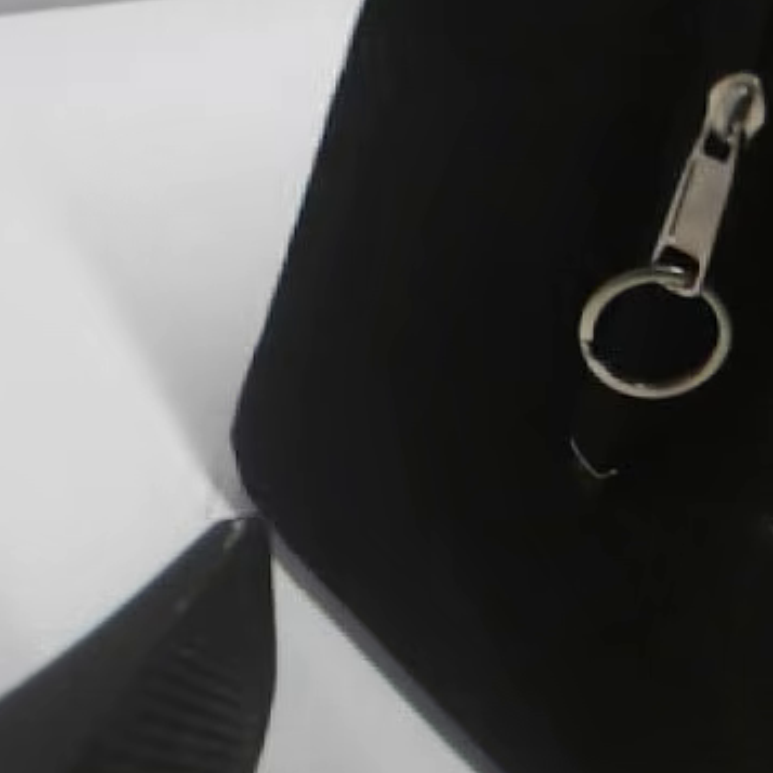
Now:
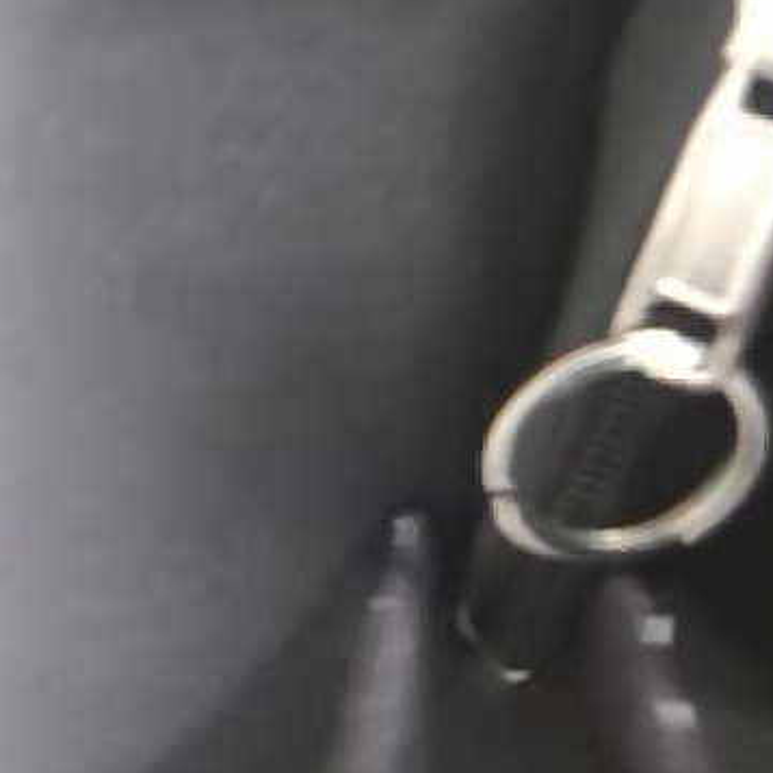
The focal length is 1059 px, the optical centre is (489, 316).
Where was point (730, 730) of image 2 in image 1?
on the gripper
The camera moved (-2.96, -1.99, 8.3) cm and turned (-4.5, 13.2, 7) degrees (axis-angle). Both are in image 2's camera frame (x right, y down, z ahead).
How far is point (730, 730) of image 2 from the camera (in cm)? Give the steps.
Same point in image 1: it moves with the camera, so can't triangulate
Depth ≈ 7.7 cm
